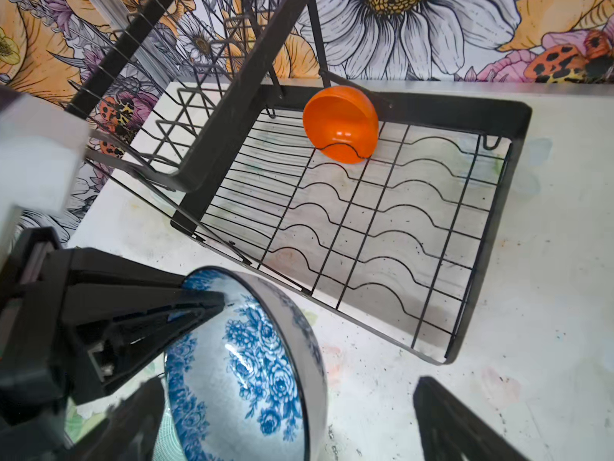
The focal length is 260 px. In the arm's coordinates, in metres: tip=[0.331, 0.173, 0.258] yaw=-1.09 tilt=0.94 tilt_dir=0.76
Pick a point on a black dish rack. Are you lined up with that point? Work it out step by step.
Black dish rack: at (375, 234)
Spot straight below the gripper: (290, 391)
Gap right in the picture ≈ 0.041 m
Gap up in the picture ≈ 0.158 m
Picture right, in the arm's axes = (cos(yaw), sin(yaw)) = (cos(-1.09), sin(-1.09)) = (0.462, -0.887)
Picture up, in the arm's axes = (-sin(yaw), cos(yaw)) = (0.887, 0.462)
Move = gap right × picture right + gap up × picture up = 0.041 × (0.462, -0.887) + 0.158 × (0.887, 0.462) = (0.159, 0.037) m
Goal = tip + move = (0.331, 0.173) + (0.159, 0.037) = (0.490, 0.210) m
Length of the move = √(0.159² + 0.037²) = 0.163 m
Lined up (within 0.02 m)? 0.163 ≥ 0.02, so no
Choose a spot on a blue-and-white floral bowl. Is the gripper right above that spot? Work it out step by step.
Blue-and-white floral bowl: at (247, 383)
Spot straight below the gripper: (290, 391)
Gap right in the picture ≈ -0.056 m
Gap up in the picture ≈ -0.001 m
Picture right, in the arm's axes = (cos(yaw), sin(yaw)) = (cos(-1.09), sin(-1.09)) = (0.462, -0.887)
Picture up, in the arm's axes = (-sin(yaw), cos(yaw)) = (0.887, 0.462)
Move = gap right × picture right + gap up × picture up = -0.056 × (0.462, -0.887) + (-0.001) × (0.887, 0.462) = (-0.027, 0.049) m
Goal = tip + move = (0.331, 0.173) + (-0.027, 0.049) = (0.304, 0.222) m
Length of the move = √((-0.027)² + 0.049²) = 0.056 m
Lined up (within 0.02 m)? 0.056 ≥ 0.02, so no
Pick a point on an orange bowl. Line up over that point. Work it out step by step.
Orange bowl: at (339, 116)
Spot straight below the gripper: (290, 391)
Gap right in the picture ≈ 0.015 m
Gap up in the picture ≈ 0.317 m
Picture right, in the arm's axes = (cos(yaw), sin(yaw)) = (cos(-1.09), sin(-1.09)) = (0.462, -0.887)
Picture up, in the arm's axes = (-sin(yaw), cos(yaw)) = (0.887, 0.462)
Move = gap right × picture right + gap up × picture up = 0.015 × (0.462, -0.887) + 0.317 × (0.887, 0.462) = (0.288, 0.133) m
Goal = tip + move = (0.331, 0.173) + (0.288, 0.133) = (0.619, 0.306) m
Length of the move = √(0.288² + 0.133²) = 0.317 m
Lined up to begin with (within 0.02 m)? 0.317 ≥ 0.02, so no
